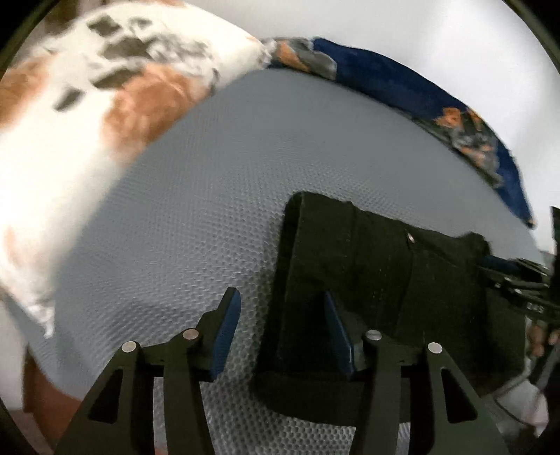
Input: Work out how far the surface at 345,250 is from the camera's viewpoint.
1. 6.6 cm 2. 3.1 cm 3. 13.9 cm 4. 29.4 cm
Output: 3
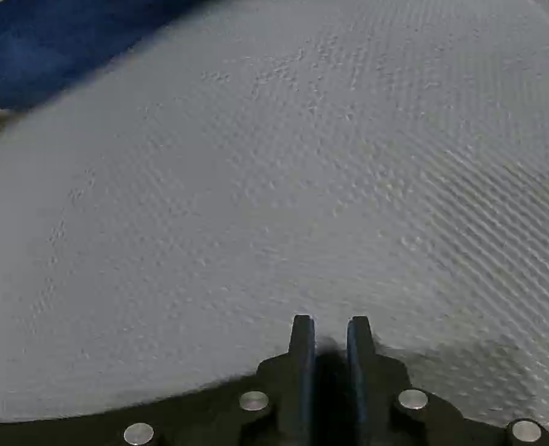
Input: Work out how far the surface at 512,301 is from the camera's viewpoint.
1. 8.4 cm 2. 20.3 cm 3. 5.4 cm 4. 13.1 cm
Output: 4
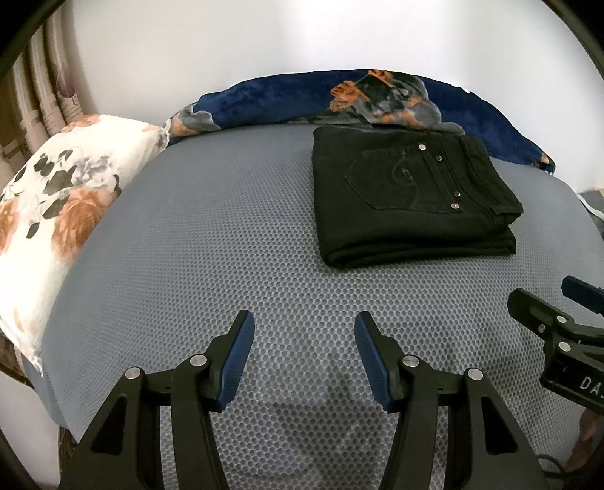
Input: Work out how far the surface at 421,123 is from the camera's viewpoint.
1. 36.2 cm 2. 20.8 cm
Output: 1
